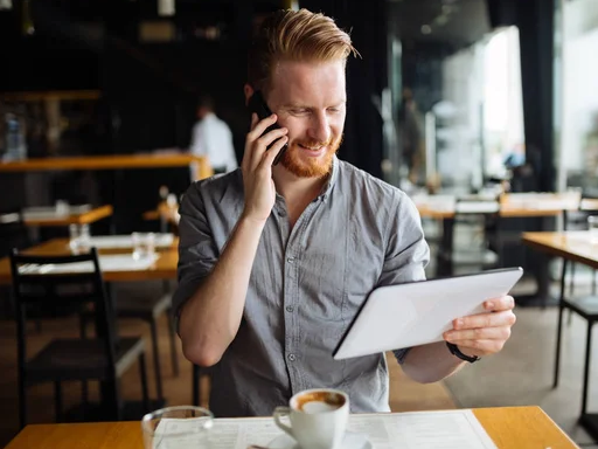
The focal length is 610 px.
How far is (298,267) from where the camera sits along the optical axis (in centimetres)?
139

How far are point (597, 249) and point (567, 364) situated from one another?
1.19m

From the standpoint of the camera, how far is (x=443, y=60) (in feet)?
24.1

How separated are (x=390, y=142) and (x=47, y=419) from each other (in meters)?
5.07

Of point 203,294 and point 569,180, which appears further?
point 569,180

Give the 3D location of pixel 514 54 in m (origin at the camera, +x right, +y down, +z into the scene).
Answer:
(2.28, -1.79, 6.40)

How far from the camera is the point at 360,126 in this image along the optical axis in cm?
710

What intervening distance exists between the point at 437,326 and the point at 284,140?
492 mm

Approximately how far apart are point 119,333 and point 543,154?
440 cm

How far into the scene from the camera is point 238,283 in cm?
126

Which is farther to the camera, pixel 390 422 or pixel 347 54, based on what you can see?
pixel 347 54

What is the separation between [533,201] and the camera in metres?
5.09

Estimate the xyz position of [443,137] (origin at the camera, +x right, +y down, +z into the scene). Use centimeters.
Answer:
(178, -107, 749)

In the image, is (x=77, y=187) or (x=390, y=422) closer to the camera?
(x=390, y=422)

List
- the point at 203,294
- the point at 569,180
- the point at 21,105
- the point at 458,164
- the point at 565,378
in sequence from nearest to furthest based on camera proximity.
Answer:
the point at 203,294, the point at 565,378, the point at 569,180, the point at 458,164, the point at 21,105

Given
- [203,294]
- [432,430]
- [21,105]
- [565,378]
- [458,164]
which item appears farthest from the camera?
[21,105]

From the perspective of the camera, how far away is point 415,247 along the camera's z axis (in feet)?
4.76

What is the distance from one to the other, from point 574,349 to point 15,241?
4.20 m

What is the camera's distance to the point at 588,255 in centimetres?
267

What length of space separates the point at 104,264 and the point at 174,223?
637 millimetres

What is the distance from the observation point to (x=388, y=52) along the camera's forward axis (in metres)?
7.08

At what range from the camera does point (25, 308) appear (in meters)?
2.47

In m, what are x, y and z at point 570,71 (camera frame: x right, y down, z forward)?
(2.71, -1.52, 6.04)
